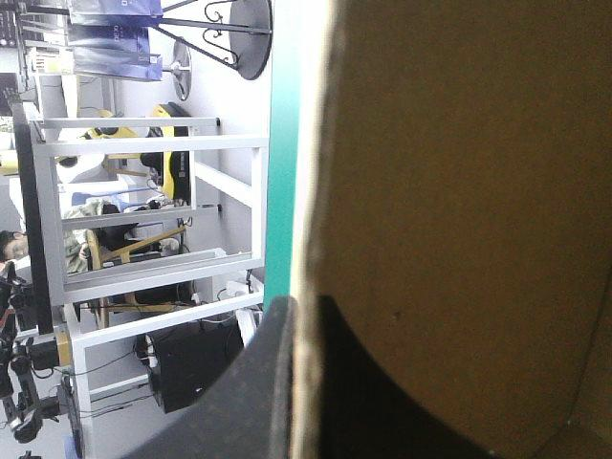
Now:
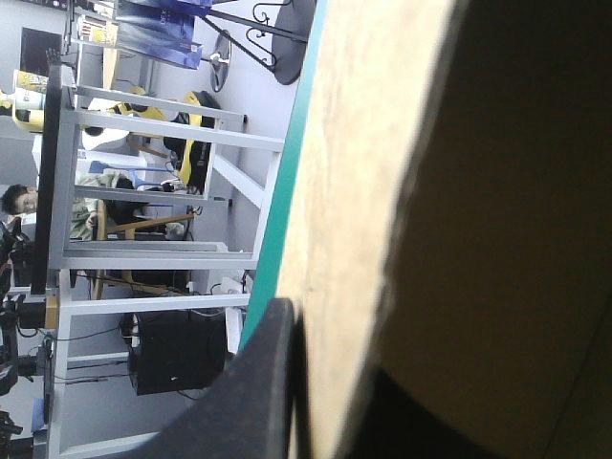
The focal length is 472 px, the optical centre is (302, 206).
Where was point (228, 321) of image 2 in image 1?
[240, 324]
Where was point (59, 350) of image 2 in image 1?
[79, 385]
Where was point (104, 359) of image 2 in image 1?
[125, 385]
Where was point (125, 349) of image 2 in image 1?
[144, 371]
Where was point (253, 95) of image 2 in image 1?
[221, 96]
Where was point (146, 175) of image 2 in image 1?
[130, 197]
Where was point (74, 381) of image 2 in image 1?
[99, 412]
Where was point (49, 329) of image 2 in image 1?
[64, 366]
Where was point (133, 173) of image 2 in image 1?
[116, 197]
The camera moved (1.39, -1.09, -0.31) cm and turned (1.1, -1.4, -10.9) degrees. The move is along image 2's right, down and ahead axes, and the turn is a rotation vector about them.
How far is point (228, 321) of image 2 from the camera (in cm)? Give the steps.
Match in image 1: (240, 324)
Lens distortion: small
Corrected for the turn = (240, 324) rotated by (-1.1, 1.4, 10.9) degrees = (229, 320)
Shift in x = 229 - 228 = 1 px, too small to triangulate
Depth by eye ≈ 316.0 cm
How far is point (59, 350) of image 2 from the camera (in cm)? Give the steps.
Match in image 1: (79, 385)
Lens distortion: small
Corrected for the turn = (79, 385) rotated by (-1.1, 1.4, 10.9) degrees = (61, 349)
Shift in x = 61 - 59 = 2 px, too small to triangulate
Depth by eye ≈ 248.7 cm
